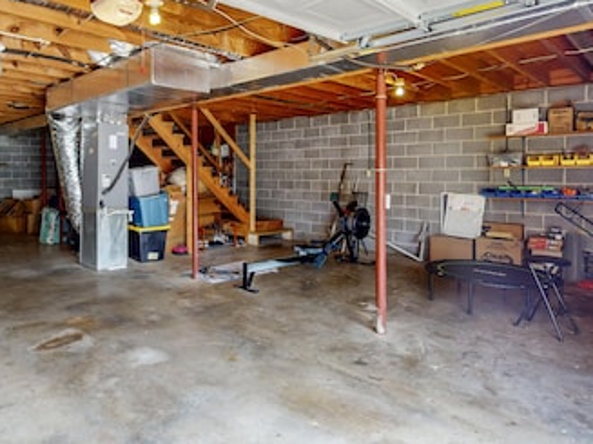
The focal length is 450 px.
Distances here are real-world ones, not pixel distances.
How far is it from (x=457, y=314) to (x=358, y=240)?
7.14 feet

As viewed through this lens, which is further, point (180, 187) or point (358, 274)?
point (180, 187)

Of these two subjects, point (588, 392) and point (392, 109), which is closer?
point (588, 392)

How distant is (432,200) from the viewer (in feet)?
20.7

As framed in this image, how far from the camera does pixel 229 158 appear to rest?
8.51 metres

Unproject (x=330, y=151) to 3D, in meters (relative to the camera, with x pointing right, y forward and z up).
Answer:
(0.49, 7.28, 1.16)

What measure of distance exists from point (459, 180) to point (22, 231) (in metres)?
7.58

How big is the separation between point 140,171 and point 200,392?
3.90 m

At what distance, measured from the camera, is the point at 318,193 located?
24.5 feet

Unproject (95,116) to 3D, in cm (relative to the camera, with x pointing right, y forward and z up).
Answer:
(-248, 509, 129)

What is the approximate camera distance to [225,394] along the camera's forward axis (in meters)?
2.55

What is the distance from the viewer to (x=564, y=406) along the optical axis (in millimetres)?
2675

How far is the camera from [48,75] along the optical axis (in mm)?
4173

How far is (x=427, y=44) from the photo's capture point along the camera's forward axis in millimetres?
2717

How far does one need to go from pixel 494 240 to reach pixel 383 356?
3068mm

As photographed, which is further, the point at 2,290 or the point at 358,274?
the point at 358,274

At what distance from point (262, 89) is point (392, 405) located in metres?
2.63

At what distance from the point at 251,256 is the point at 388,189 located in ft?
7.25

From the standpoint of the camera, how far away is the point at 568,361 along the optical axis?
3.26 metres

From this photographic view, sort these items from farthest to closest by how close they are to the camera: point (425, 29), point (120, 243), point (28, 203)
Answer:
point (28, 203) → point (120, 243) → point (425, 29)

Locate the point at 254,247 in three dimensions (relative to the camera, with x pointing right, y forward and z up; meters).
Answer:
(-0.71, 7.03, -0.37)

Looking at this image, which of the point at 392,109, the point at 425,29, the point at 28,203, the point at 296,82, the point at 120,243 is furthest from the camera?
the point at 28,203

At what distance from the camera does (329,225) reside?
738cm
